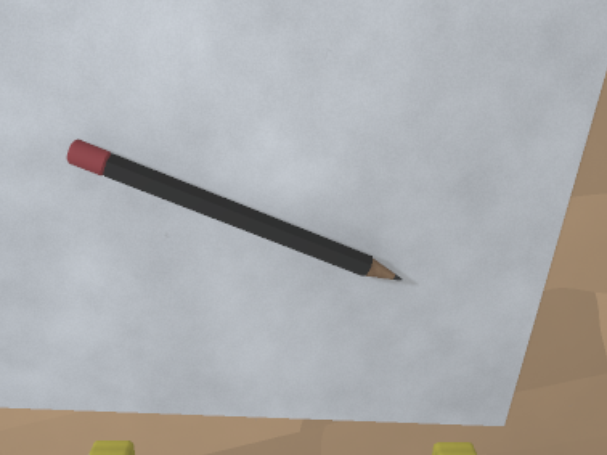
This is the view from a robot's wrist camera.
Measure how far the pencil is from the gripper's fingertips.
110 mm
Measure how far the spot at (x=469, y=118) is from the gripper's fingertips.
149 mm
